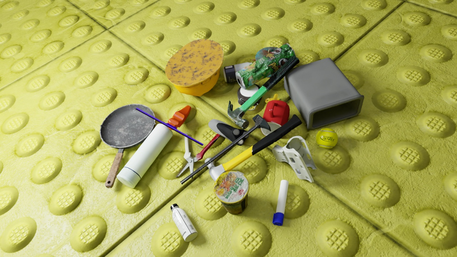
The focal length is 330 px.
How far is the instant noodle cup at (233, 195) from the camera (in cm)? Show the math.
Edges: (231, 170), (231, 214)
Real span across the line of sight ~ 12.2 cm
Span in the image = 214 - 170 = 44 px
Depth = focal length * real span / span in the image = 330 * 12.2 / 44 = 91.5 cm
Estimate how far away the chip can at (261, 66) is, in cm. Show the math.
Edges: (239, 85), (289, 44)
Real span across the line of sight ~ 23.4 cm
Span in the image = sqrt((289 - 239)**2 + (85 - 44)**2) = 65 px
Depth = focal length * real span / span in the image = 330 * 23.4 / 65 = 118.8 cm
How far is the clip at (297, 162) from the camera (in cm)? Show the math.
Edges: (291, 137), (312, 182)
Real span across the line of sight ~ 14.8 cm
Span in the image = sqrt((312 - 291)**2 + (182 - 137)**2) = 50 px
Depth = focal length * real span / span in the image = 330 * 14.8 / 50 = 97.7 cm
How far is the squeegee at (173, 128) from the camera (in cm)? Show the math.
Edges: (136, 107), (203, 144)
Real span across the line of sight ~ 26.5 cm
Span in the image = sqrt((203 - 136)**2 + (144 - 107)**2) = 77 px
Depth = focal length * real span / span in the image = 330 * 26.5 / 77 = 113.6 cm
